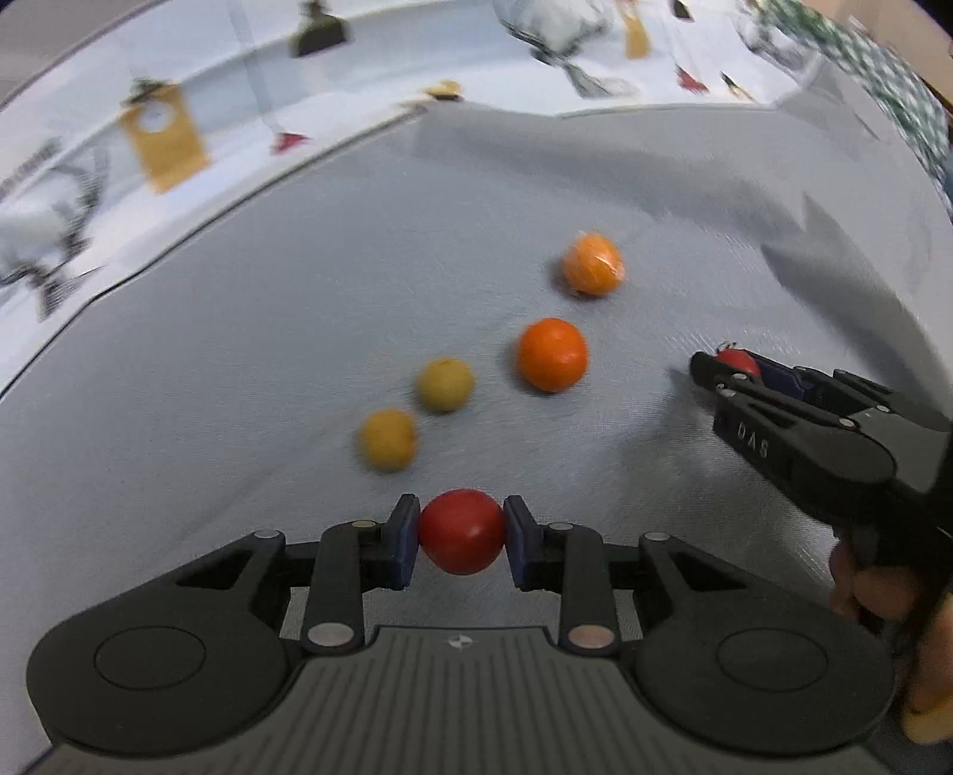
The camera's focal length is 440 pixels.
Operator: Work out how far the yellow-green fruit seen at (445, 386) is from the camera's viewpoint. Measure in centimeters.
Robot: The yellow-green fruit seen at (445, 386) sits about 21.1cm away.
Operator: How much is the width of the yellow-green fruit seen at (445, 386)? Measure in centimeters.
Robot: Around 2.7cm, I'd say.
